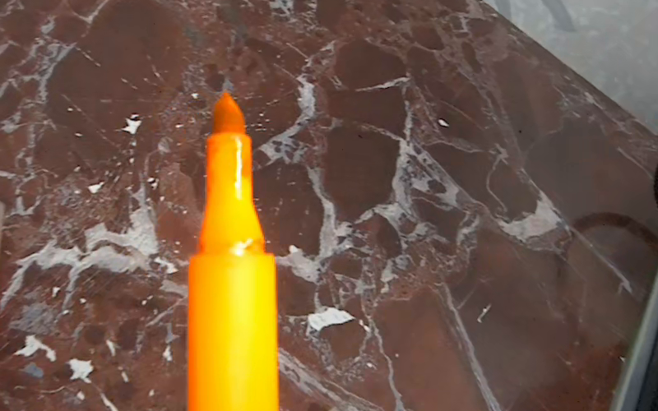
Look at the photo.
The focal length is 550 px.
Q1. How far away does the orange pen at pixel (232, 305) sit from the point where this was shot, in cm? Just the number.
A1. 8.8

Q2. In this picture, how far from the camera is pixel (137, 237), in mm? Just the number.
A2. 285

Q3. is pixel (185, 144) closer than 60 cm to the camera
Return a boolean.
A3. true

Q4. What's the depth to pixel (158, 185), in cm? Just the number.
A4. 30.8

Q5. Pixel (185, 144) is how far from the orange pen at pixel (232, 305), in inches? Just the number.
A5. 10.2

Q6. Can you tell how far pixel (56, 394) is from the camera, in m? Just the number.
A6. 0.229

